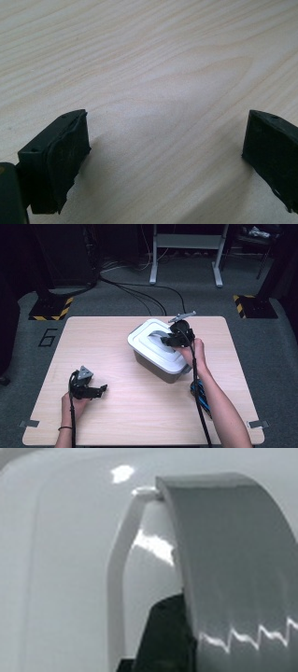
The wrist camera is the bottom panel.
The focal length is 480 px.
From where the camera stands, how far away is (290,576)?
0.302ft

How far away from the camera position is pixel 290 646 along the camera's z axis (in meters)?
0.083

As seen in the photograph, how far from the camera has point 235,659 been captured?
8.3cm

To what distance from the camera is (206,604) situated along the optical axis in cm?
8.9

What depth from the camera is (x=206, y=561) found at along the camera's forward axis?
99 millimetres
